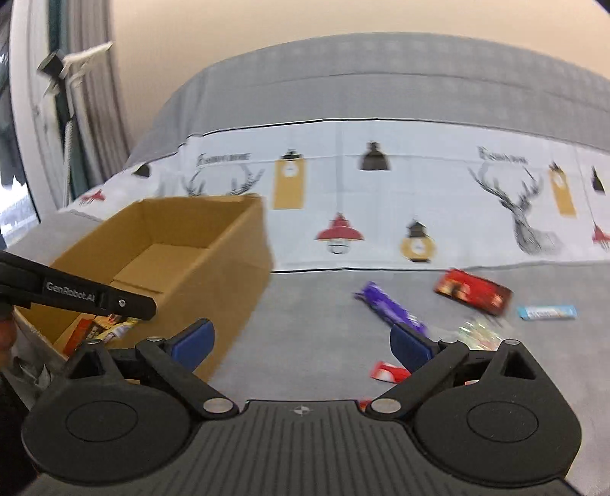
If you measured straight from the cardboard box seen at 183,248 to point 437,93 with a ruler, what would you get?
Around 63.0 centimetres.

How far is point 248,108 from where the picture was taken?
Roughly 59.0 centimetres from the viewpoint.

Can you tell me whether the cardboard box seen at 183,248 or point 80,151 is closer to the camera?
Looks like the cardboard box seen at 183,248.

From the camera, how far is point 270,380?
It's 29.4 centimetres away.

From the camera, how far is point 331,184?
It's about 52.6 centimetres away.

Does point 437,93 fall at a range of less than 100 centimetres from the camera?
yes

